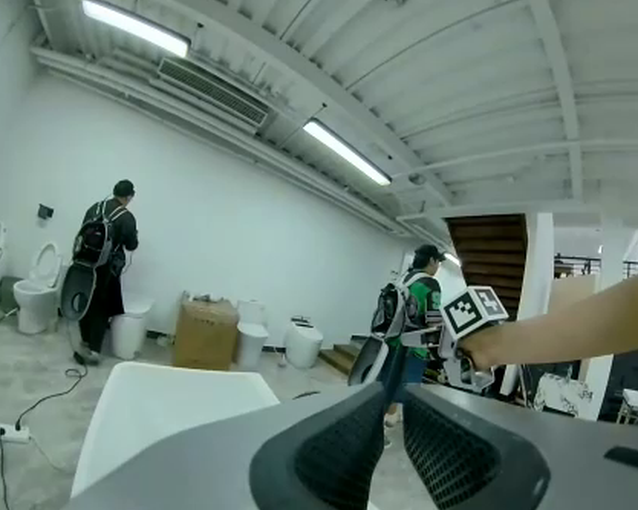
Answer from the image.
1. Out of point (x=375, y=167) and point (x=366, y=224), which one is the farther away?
Point (x=366, y=224).
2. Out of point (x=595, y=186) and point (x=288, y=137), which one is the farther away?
Point (x=288, y=137).
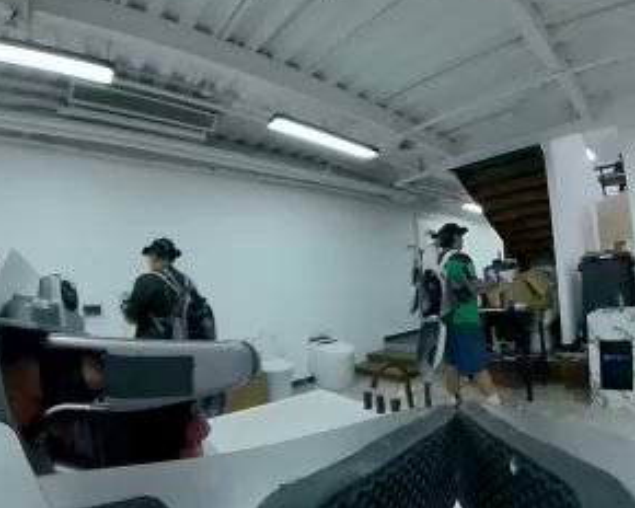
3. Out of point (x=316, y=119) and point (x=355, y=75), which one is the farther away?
Point (x=316, y=119).
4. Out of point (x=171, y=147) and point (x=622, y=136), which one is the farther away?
Point (x=171, y=147).
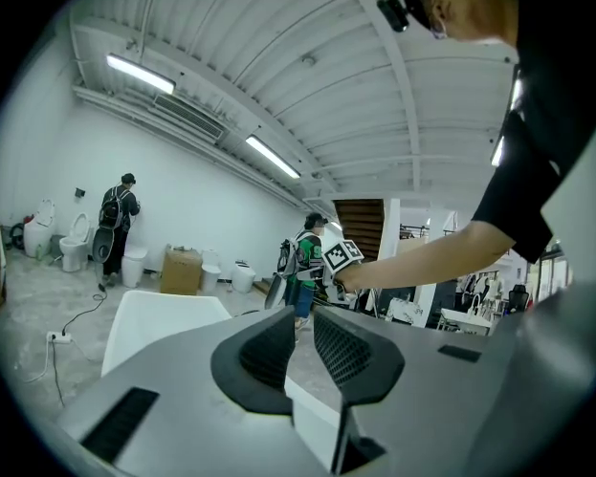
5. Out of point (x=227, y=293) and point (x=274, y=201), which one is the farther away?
Point (x=274, y=201).
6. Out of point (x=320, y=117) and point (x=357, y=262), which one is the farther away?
Point (x=320, y=117).
